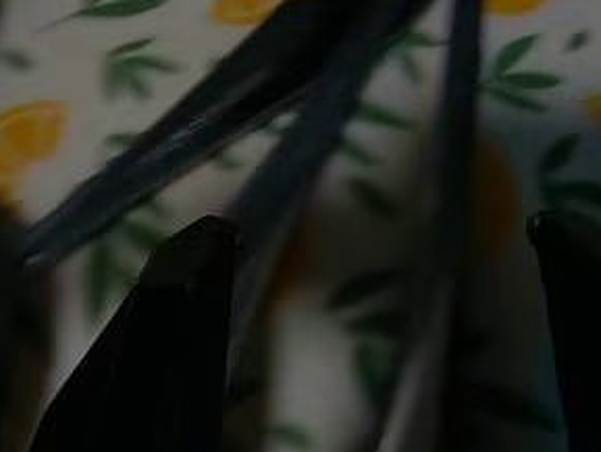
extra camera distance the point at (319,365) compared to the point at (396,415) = 0.02 m.
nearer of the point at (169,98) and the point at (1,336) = The point at (1,336).
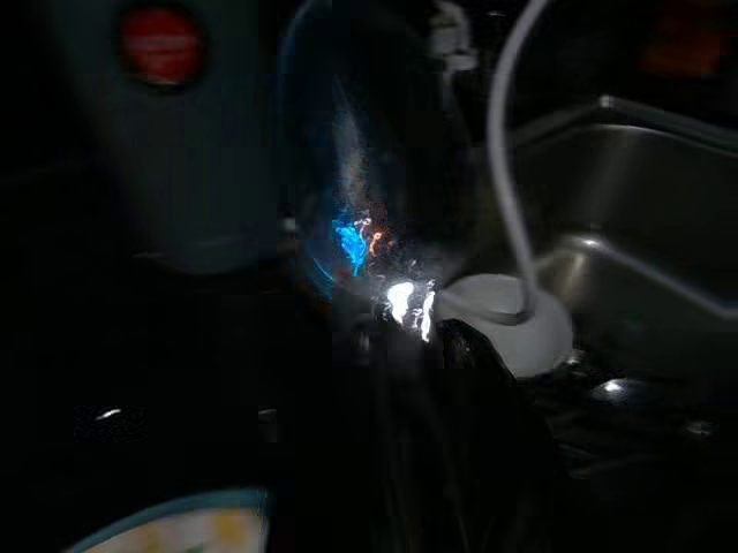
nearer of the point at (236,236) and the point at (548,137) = The point at (236,236).
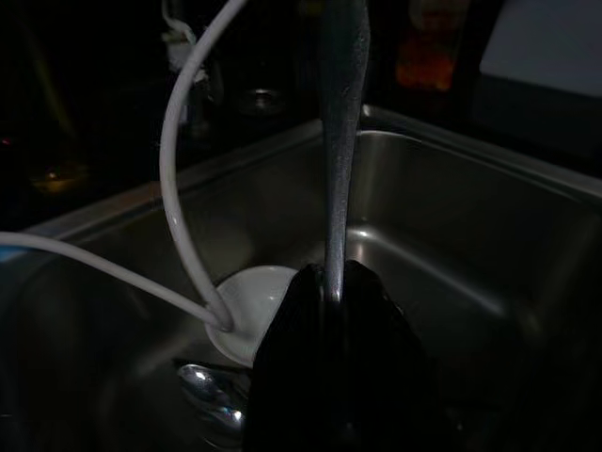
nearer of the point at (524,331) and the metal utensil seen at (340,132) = The metal utensil seen at (340,132).
